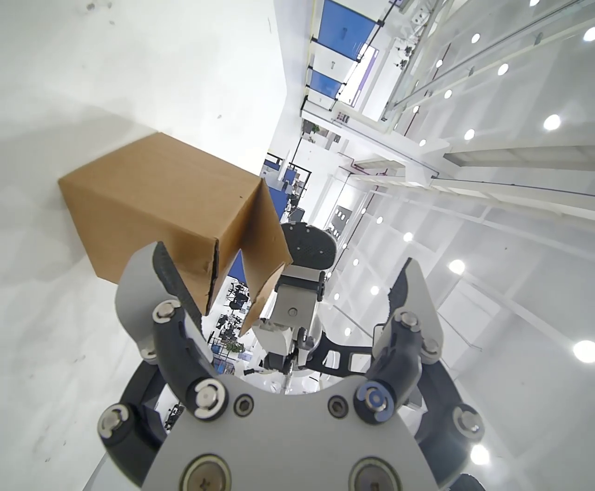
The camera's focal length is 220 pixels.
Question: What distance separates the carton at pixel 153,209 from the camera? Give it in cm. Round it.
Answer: 11 cm.

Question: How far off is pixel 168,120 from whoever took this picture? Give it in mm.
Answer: 160 mm.

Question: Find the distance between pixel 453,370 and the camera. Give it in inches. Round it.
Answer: 267 in.

